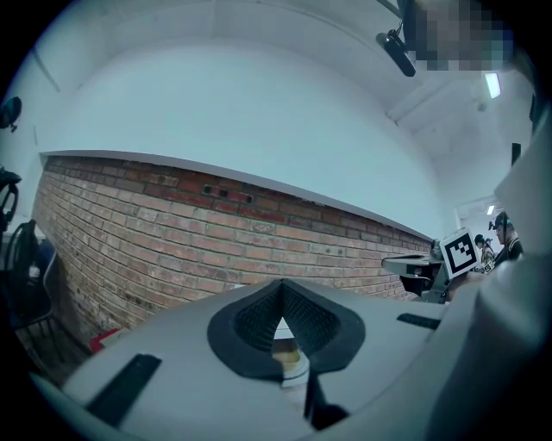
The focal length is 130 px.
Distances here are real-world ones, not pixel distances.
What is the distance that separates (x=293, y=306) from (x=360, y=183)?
73.8 centimetres

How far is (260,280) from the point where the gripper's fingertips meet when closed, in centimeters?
50.1

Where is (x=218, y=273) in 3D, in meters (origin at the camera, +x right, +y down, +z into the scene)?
(-0.253, 0.238, 0.508)

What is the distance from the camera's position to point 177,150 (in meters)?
0.404

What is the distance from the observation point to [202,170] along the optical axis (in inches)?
19.07

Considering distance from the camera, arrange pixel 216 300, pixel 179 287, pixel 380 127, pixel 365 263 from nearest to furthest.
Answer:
pixel 216 300
pixel 179 287
pixel 365 263
pixel 380 127

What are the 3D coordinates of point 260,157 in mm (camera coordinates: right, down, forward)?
(-70, -245, 490)

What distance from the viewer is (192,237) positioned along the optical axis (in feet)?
1.654

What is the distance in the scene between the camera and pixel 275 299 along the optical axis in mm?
94

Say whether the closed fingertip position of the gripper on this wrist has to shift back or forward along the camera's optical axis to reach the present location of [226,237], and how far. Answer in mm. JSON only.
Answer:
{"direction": "forward", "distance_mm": 433}

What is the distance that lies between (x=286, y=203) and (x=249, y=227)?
21.8cm

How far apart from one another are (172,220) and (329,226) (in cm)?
77.8

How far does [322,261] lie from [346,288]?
0.820ft

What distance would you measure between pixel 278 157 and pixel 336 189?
0.305m

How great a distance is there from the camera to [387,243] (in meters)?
0.833

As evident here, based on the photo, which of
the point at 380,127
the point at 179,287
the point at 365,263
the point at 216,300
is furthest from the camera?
the point at 380,127

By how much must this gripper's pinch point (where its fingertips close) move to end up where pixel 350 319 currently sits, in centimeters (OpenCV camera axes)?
(2.9, -0.2, -5.9)

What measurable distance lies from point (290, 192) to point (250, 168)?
208mm

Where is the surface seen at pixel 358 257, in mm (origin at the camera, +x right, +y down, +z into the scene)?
(504, 243, 721)

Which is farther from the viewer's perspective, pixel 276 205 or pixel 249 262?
pixel 276 205

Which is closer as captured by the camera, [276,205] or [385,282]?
[276,205]

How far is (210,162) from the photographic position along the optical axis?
433 millimetres

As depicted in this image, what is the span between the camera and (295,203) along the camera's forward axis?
2.156 ft

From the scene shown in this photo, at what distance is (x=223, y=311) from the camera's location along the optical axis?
6.0 cm

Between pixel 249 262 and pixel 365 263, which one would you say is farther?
pixel 365 263

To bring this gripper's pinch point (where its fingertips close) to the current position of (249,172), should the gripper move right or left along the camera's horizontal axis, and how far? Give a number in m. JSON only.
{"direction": "left", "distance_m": 0.112}

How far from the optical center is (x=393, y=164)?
80.9 centimetres
